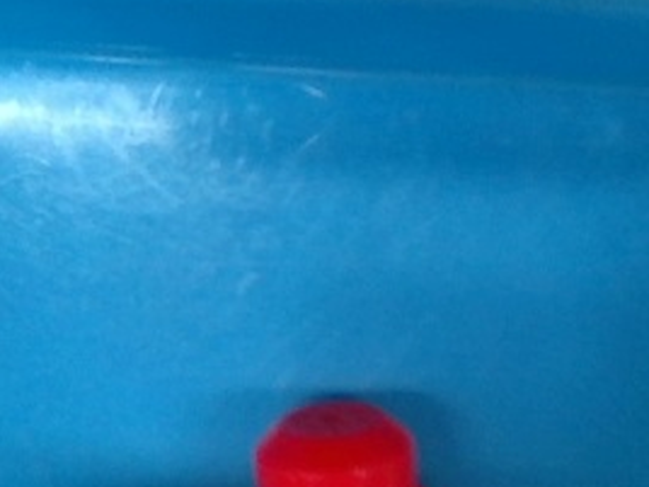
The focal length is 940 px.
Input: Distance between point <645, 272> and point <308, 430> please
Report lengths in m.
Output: 0.065
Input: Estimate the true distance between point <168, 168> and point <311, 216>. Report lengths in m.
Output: 0.026
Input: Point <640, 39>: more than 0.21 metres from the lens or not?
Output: no
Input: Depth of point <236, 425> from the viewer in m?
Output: 0.172
